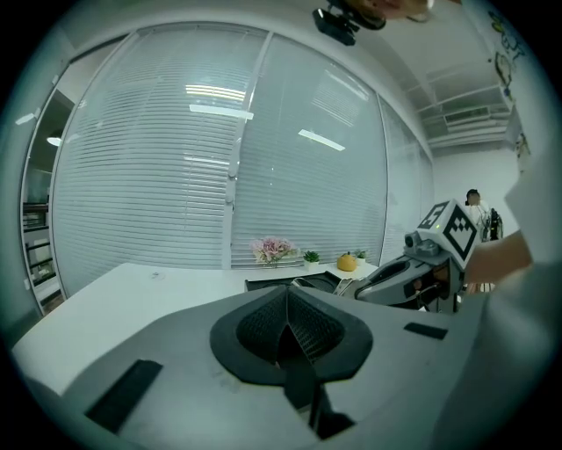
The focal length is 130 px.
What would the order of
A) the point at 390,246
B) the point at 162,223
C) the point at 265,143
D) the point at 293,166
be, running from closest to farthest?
the point at 162,223
the point at 265,143
the point at 293,166
the point at 390,246

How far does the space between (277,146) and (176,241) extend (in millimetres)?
573

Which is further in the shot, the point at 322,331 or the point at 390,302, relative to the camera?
the point at 390,302

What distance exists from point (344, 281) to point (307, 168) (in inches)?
21.79

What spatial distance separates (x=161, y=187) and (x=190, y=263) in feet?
1.020

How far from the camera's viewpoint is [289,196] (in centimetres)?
58.2

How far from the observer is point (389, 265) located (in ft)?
0.577

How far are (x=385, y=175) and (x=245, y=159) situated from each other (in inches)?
39.97

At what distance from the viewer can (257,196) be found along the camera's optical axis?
0.533 m

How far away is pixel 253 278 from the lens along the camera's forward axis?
0.454 m

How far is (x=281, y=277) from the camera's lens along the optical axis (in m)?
0.482

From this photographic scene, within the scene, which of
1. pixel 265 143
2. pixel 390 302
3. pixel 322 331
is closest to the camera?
pixel 322 331

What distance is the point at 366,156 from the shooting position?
2.472ft

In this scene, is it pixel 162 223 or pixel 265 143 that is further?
pixel 265 143

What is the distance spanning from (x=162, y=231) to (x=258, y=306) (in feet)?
1.803

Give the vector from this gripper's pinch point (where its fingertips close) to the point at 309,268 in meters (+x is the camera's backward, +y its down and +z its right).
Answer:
(-0.445, 0.141, 0.112)

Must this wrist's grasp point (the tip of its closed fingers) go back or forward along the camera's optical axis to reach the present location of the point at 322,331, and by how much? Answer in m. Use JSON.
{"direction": "back", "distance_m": 0.047}

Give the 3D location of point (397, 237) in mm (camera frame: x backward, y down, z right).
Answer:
(-971, 124, 1038)

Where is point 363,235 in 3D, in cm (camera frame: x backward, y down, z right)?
(-78.8, 7.9, 53.8)

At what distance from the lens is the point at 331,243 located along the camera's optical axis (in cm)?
68.9

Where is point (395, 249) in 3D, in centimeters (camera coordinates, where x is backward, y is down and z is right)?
(-97.5, 22.8, 102.8)

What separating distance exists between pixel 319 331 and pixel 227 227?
1.578 ft

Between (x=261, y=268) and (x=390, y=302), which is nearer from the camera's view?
(x=390, y=302)

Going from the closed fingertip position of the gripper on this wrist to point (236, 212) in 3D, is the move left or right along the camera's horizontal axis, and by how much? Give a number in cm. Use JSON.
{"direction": "left", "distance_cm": 18.7}

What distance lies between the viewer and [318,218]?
64.4 centimetres

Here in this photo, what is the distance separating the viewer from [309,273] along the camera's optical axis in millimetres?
536

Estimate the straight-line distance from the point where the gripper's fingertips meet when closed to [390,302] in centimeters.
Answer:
13.8
